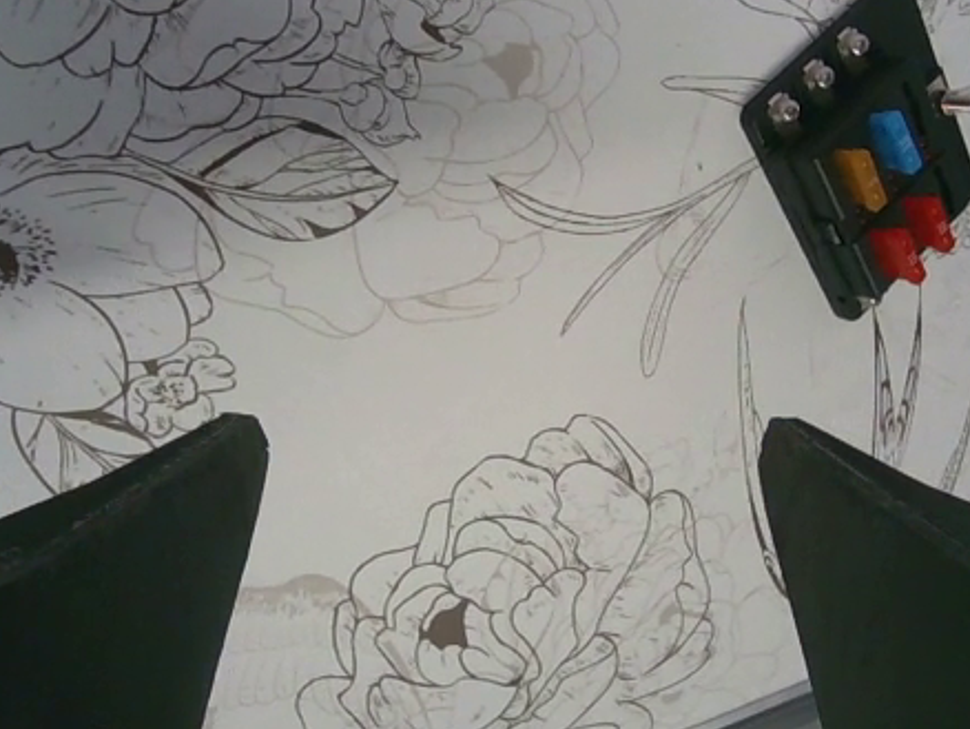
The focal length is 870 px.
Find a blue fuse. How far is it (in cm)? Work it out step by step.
Pixel: (893, 138)
Endpoints: (883, 110), (904, 173)
Apparent span = √((904 − 883)² + (173 − 110)²) = 66 px
Physical span ≈ 1.9 cm
Distance from the camera = focal length × physical span ÷ apparent span = 870 × 1.9 ÷ 66 = 25.0 cm
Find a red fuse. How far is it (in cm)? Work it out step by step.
Pixel: (926, 213)
Endpoints: (919, 195), (938, 252)
Apparent span = √((938 − 919)² + (252 − 195)²) = 60 px
Physical span ≈ 1.9 cm
Distance from the camera = focal length × physical span ÷ apparent span = 870 × 1.9 ÷ 60 = 27.6 cm
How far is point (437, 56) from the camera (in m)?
0.20
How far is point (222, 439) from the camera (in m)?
0.13
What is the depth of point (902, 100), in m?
0.25
